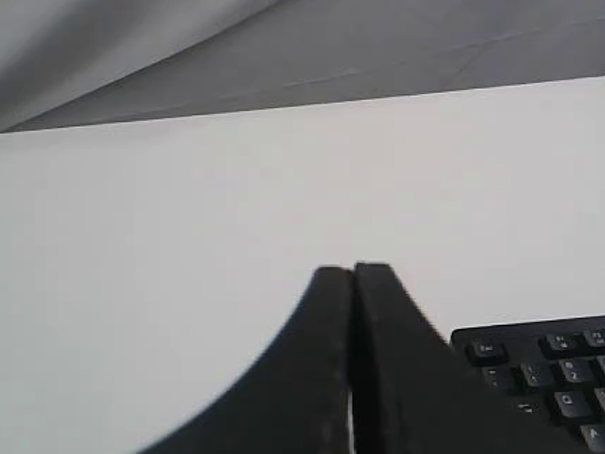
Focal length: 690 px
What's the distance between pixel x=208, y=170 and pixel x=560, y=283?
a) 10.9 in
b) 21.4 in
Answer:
a) 10.9 in
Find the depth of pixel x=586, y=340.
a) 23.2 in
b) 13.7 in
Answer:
b) 13.7 in
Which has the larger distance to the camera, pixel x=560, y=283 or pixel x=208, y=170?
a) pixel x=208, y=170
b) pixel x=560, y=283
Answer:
a) pixel x=208, y=170
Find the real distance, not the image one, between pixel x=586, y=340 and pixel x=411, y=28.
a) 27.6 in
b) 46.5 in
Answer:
a) 27.6 in
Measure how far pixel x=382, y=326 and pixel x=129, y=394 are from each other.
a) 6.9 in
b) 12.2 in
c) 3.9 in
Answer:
b) 12.2 in
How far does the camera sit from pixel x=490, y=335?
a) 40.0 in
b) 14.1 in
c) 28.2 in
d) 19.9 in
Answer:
b) 14.1 in
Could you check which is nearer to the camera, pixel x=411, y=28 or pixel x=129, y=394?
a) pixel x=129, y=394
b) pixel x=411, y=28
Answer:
a) pixel x=129, y=394
